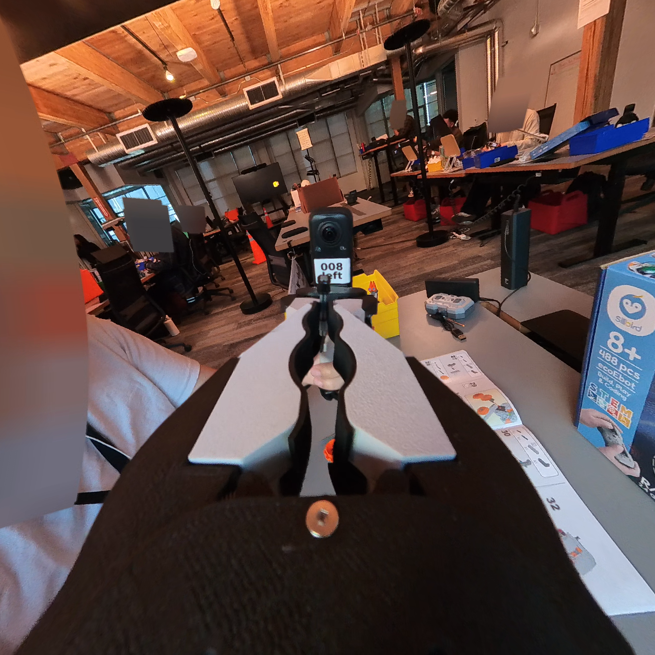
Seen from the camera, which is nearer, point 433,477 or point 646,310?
point 433,477

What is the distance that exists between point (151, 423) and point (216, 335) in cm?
259.9

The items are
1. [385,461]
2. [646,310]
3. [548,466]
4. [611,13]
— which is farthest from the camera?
[611,13]

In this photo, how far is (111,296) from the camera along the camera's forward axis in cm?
212.8

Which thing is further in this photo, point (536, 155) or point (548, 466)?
point (536, 155)

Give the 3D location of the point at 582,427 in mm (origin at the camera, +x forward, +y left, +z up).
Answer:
(342, -317, -125)

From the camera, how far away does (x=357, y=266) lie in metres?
3.426

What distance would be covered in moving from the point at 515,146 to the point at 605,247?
3.538 ft

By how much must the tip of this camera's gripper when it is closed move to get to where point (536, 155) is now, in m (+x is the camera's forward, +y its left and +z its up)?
(1.799, -1.489, 1.212)

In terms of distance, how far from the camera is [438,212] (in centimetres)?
409.5

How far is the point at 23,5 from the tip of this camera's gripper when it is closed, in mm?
3458

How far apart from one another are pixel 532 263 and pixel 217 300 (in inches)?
142.16

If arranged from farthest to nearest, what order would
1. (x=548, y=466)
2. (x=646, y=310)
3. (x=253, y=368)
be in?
(x=548, y=466) > (x=646, y=310) > (x=253, y=368)

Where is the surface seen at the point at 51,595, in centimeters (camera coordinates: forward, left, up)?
(26.4, 26.6, -25.8)

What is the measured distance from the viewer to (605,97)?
2.395m

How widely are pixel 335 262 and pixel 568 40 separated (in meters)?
6.975

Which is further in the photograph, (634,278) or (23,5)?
(23,5)

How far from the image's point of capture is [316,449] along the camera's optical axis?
449 millimetres

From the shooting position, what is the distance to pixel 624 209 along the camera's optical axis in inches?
93.71

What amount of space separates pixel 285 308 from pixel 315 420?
1.067 feet

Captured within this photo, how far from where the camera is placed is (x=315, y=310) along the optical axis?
124 mm

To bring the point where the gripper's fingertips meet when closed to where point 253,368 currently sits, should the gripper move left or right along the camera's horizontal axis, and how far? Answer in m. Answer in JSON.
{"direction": "left", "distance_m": 0.023}

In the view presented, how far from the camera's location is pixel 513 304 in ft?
2.045

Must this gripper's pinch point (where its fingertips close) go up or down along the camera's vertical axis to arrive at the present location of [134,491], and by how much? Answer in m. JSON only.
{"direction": "down", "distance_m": 0.048}

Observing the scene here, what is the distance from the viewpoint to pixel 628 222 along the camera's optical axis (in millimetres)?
2291

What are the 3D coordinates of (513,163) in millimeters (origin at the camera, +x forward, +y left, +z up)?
(2174, -1475, 1297)

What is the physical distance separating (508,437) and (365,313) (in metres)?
0.298
